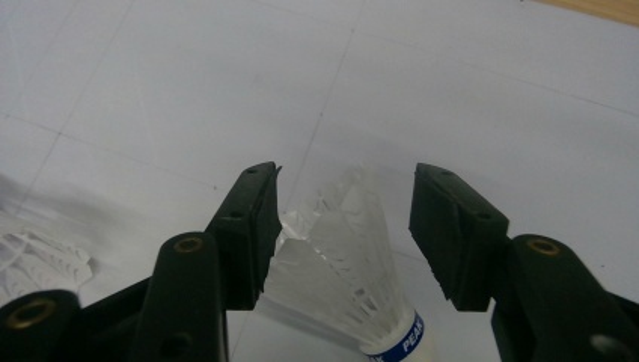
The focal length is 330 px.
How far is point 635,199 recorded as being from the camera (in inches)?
5.93

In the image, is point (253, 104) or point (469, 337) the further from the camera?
point (253, 104)

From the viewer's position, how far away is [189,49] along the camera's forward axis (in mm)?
171

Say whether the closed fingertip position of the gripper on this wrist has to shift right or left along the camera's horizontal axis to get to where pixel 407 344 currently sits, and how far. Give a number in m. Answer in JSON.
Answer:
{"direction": "right", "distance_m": 0.022}

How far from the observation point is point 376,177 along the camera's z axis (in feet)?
0.508

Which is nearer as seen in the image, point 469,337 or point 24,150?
point 469,337

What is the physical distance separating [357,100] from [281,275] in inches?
3.59

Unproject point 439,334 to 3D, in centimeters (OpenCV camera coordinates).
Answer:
(5.1, 6.6, 13.9)

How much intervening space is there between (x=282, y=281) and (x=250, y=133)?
7.1 centimetres

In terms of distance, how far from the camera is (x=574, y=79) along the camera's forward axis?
0.164 meters

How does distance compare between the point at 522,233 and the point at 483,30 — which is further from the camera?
the point at 483,30

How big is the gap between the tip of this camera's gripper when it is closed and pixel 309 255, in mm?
38

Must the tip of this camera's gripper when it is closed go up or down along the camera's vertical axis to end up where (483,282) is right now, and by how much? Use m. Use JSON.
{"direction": "down", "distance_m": 0.017}

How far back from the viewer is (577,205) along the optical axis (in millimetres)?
150

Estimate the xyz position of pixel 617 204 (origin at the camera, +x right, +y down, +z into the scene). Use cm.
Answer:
(13.8, 1.1, 15.0)

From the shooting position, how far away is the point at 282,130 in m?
0.160

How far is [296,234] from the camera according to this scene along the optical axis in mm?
148

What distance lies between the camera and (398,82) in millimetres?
165

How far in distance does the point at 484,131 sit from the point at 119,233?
17.9 centimetres

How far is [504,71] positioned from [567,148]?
0.048 m

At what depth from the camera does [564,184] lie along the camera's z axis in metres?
0.152

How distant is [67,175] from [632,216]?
0.871 ft

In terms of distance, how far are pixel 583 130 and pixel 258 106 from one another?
0.160 metres

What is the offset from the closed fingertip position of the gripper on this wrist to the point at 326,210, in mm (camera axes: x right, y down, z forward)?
(-5, 7, 39)

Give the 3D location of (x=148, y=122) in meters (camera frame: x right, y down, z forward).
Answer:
(-0.085, -0.029, 0.162)
